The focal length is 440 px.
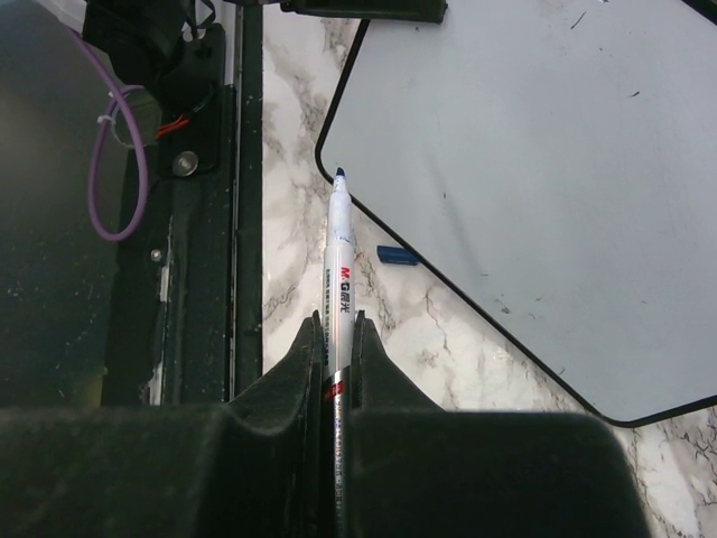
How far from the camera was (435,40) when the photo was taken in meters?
0.236

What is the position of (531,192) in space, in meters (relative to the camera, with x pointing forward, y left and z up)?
(0.254, -0.099, 0.046)

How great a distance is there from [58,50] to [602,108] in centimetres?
66.0

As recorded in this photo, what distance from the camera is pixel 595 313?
27.4cm

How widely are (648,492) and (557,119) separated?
255 mm

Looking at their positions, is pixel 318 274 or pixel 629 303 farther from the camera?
pixel 318 274

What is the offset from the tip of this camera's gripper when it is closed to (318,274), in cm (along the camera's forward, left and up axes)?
(24.7, 3.2, 1.7)

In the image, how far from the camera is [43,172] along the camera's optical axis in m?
0.508

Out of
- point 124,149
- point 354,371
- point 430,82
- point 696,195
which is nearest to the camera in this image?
point 354,371

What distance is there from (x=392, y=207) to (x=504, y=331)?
125 mm

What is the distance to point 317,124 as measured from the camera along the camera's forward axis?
0.447 metres

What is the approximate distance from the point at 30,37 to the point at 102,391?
0.512 metres

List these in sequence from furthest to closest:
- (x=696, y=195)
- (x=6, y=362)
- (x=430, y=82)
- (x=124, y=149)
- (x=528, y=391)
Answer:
(x=124, y=149), (x=6, y=362), (x=528, y=391), (x=430, y=82), (x=696, y=195)

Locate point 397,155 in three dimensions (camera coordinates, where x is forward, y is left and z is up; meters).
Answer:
(0.291, -0.024, 0.077)

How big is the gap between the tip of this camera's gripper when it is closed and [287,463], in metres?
0.102

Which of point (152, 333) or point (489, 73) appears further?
point (152, 333)

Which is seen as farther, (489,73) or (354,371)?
(489,73)

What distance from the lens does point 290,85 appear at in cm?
47.0

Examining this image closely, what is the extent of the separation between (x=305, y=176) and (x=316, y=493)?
39.0cm

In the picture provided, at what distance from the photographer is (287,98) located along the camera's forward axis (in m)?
0.466

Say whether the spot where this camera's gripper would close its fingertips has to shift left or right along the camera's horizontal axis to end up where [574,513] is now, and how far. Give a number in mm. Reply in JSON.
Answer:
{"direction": "right", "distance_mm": 20}

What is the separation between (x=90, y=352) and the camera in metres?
0.420

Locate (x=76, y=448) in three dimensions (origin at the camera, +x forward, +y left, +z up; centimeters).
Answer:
(3.1, 2.1, -1.3)

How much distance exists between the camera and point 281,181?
0.435 m

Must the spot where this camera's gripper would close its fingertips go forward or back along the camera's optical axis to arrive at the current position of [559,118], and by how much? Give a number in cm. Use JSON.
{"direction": "forward", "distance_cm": 7.5}

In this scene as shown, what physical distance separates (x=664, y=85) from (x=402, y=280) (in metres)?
0.227

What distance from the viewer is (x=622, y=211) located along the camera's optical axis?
0.232 m
